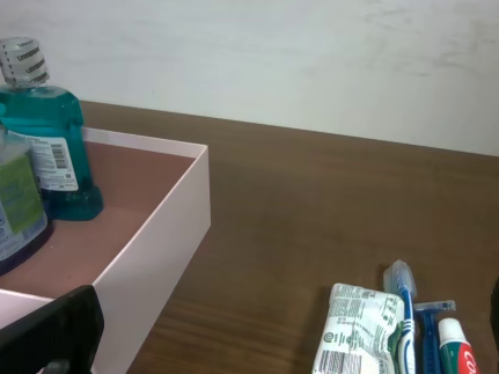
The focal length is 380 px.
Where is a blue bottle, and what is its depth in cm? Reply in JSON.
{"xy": [36, 107], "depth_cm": 31.1}
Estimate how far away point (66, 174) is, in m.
0.346
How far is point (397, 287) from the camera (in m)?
0.309
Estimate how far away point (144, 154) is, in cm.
34.6
